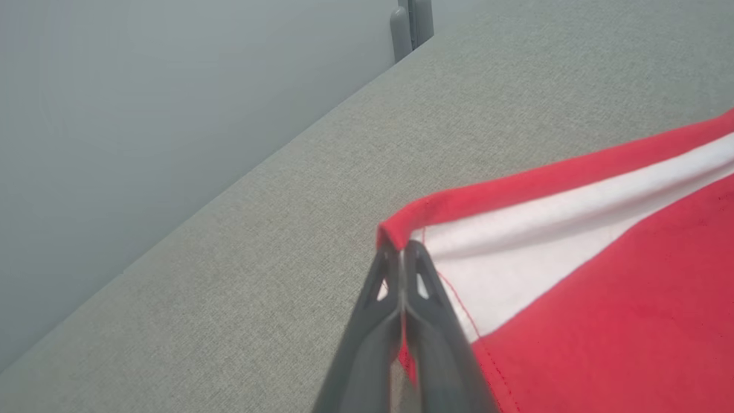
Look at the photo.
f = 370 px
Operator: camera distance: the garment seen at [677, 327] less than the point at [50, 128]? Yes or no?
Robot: yes
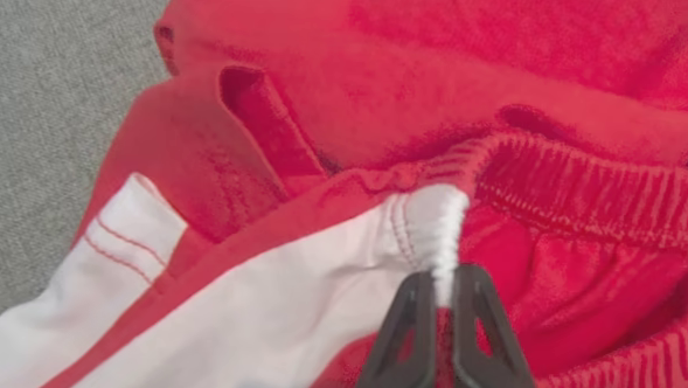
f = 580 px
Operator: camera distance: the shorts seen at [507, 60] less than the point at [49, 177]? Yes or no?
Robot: yes
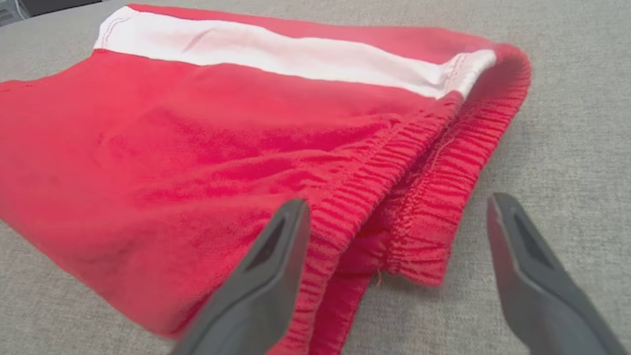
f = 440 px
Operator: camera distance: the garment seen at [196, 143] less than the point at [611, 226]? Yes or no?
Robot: no
